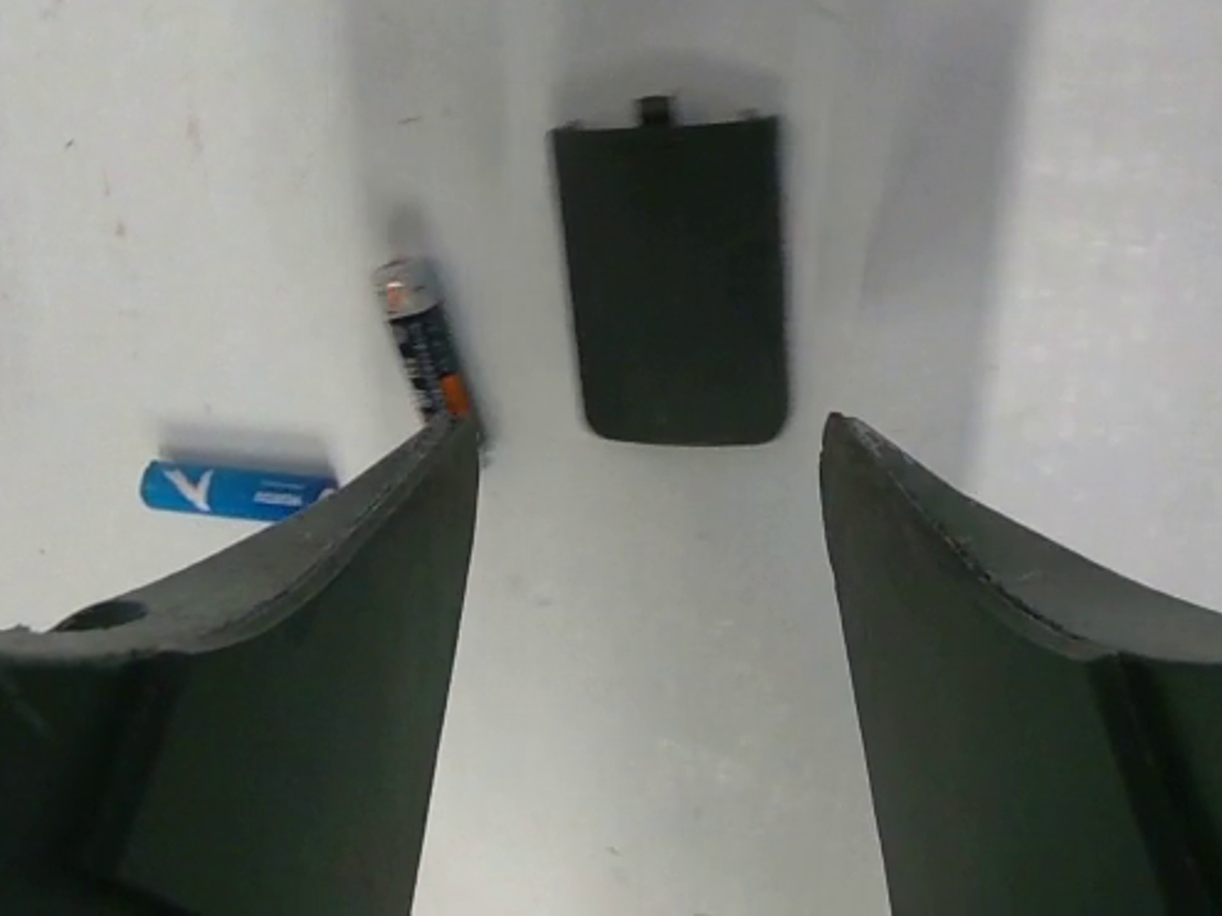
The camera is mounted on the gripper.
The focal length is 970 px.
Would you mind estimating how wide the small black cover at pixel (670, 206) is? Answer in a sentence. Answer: In reality, the small black cover at pixel (670, 206) is 3.7 cm wide.
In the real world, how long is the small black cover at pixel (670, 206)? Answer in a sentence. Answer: Physically, the small black cover at pixel (670, 206) is about 6.0 cm in length.
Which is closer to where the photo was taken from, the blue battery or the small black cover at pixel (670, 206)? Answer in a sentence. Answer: Comparing how far the blue battery and the small black cover at pixel (670, 206) are from the camera, the nearer is the small black cover.
